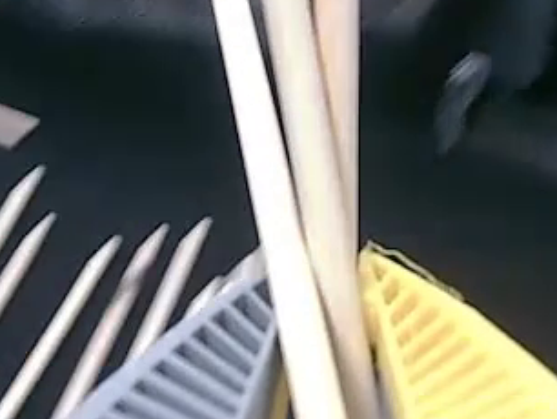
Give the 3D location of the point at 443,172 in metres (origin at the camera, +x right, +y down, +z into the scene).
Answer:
(0.101, -0.022, 0.504)

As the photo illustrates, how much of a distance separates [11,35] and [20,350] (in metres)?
0.229

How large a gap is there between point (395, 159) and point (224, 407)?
1.364 feet

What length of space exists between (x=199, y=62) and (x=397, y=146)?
0.139 m

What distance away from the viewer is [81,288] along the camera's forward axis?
1.306 feet

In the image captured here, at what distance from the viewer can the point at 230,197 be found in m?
0.456

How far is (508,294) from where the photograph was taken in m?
0.444

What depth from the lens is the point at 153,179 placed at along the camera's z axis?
45.6 cm

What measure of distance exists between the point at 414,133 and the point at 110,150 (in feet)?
0.615

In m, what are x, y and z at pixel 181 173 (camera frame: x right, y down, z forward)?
(-0.053, -0.020, 0.463)

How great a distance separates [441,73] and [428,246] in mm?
178

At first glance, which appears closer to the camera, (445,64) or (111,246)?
(111,246)

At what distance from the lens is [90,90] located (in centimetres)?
49.9

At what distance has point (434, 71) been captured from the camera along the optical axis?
586 mm

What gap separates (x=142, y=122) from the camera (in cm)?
48.6

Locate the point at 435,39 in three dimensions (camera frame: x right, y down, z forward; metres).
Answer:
(0.110, -0.119, 0.564)

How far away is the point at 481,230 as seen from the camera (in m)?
0.473

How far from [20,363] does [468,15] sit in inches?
13.77

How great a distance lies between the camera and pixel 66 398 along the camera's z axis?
361 millimetres
